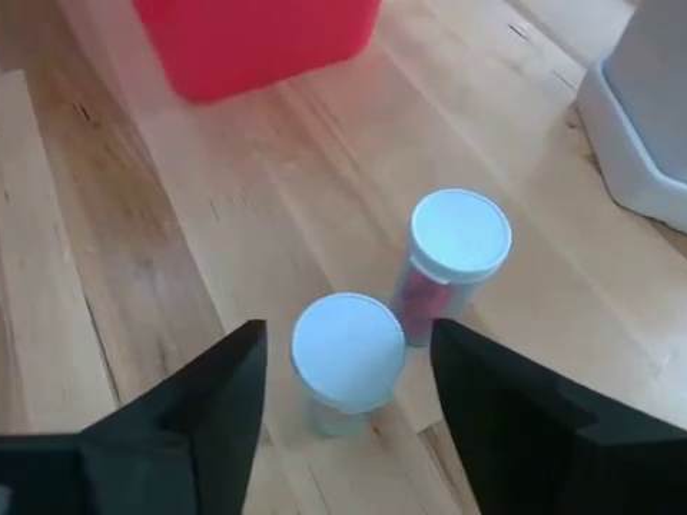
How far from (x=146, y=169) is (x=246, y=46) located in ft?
0.235

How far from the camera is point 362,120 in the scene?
225 mm

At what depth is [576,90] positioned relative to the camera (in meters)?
0.242

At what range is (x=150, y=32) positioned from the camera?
7.44 inches

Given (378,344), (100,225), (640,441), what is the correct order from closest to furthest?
(640,441), (378,344), (100,225)

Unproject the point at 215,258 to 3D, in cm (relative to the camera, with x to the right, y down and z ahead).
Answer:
(-5.1, 0.0, 18.3)

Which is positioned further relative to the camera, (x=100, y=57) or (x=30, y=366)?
(x=100, y=57)

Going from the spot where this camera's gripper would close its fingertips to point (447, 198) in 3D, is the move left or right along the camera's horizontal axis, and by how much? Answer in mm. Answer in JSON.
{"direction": "right", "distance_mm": 25}

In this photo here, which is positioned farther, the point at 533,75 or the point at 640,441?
the point at 533,75

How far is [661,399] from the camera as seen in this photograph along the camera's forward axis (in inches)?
6.52

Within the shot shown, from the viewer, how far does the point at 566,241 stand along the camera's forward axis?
0.644 ft

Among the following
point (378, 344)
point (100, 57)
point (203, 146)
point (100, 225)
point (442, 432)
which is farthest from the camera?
point (100, 57)

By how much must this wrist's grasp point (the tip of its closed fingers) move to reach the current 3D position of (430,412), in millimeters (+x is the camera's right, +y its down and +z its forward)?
(26, 33, 49)

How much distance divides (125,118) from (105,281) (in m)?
0.089

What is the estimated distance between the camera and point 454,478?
14.9 centimetres

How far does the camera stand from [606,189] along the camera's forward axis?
8.32 inches

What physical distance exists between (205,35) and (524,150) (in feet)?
0.495

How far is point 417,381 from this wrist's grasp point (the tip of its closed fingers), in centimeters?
6.3

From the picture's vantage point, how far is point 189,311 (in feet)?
0.562

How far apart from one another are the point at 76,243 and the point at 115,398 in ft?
0.225

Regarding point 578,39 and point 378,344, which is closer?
point 378,344

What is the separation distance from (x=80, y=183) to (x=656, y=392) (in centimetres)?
23.9

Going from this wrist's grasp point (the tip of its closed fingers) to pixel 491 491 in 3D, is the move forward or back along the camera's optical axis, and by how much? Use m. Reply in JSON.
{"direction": "back", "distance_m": 0.029}

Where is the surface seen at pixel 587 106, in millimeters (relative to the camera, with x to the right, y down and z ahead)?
(113, -70, 224)

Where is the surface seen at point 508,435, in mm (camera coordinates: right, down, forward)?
(26, 28, 74)

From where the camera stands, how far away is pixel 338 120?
0.224m

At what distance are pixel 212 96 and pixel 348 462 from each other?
0.576 feet
